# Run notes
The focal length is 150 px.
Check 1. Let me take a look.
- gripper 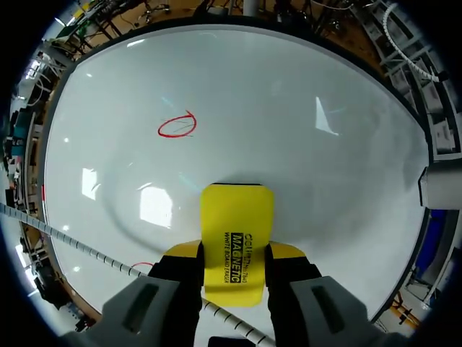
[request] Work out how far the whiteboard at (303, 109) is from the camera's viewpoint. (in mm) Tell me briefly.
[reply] Roughly 122mm.
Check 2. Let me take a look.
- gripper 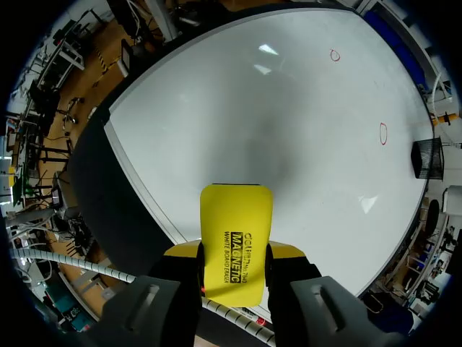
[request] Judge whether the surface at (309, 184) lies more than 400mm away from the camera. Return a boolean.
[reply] false
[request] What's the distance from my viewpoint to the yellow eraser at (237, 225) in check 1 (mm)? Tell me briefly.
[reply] It's roughly 90mm from the lens.
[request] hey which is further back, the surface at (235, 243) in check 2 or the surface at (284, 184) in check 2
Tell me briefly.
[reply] Looks like the surface at (284, 184) in check 2.
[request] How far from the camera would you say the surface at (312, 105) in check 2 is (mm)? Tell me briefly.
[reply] It's 164mm away.
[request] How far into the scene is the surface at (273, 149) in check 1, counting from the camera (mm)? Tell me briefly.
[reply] The depth is 123mm.
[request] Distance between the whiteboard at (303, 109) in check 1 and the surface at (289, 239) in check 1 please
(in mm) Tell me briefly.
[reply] Roughly 121mm.
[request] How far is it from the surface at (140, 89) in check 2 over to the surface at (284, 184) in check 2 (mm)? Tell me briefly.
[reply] Somewhere around 239mm.
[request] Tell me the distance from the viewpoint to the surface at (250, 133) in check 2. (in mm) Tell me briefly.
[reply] Close to 166mm.
